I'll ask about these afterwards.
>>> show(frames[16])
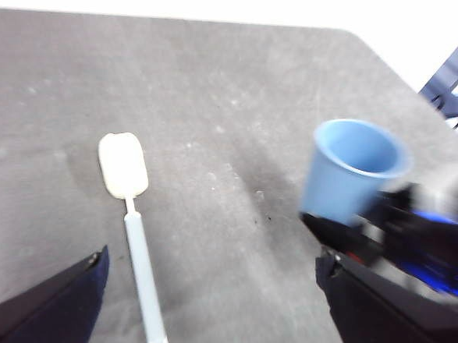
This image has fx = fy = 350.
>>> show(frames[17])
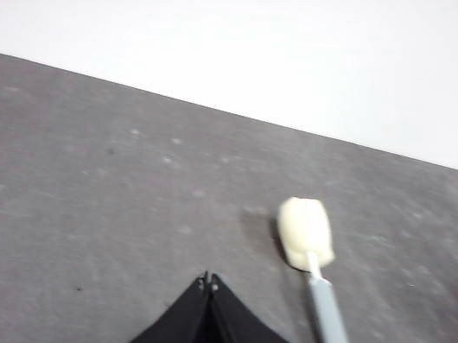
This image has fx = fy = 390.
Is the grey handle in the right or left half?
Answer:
right
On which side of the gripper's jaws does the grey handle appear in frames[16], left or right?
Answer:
left
